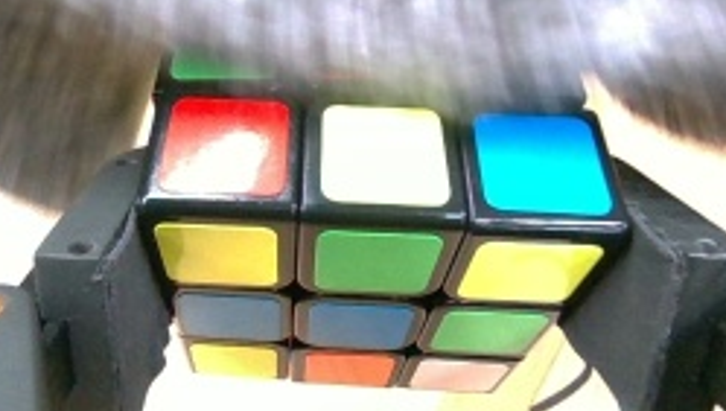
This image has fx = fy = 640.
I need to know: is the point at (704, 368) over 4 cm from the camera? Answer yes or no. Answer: Yes
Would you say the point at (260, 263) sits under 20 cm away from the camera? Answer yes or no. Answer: Yes
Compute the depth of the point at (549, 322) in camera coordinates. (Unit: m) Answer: 0.100 m
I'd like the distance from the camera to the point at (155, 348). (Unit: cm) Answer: 8.9 cm
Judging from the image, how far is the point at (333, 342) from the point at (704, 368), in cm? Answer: 5.0 cm
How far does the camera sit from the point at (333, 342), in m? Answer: 0.102 m
